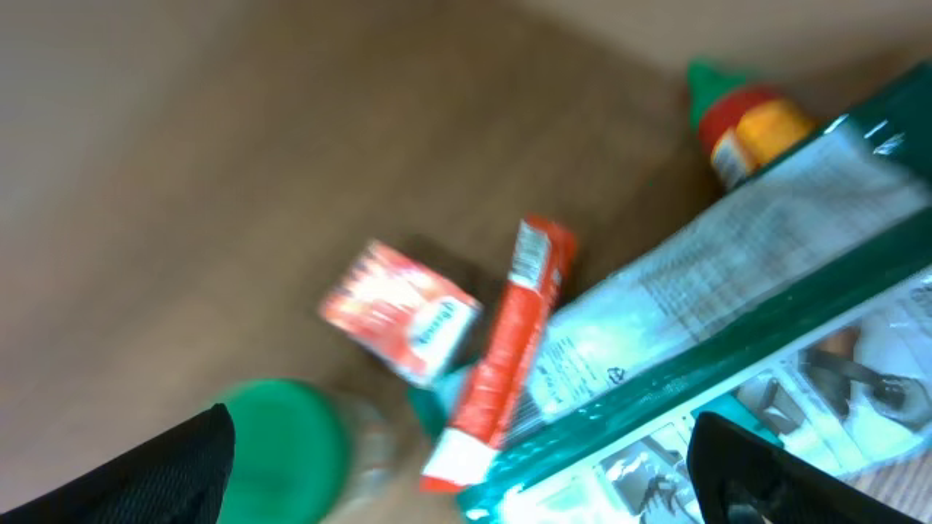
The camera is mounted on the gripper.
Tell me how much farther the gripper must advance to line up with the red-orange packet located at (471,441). 81mm
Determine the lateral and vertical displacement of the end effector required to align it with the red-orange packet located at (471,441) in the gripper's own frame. 4mm to the right, 84mm down
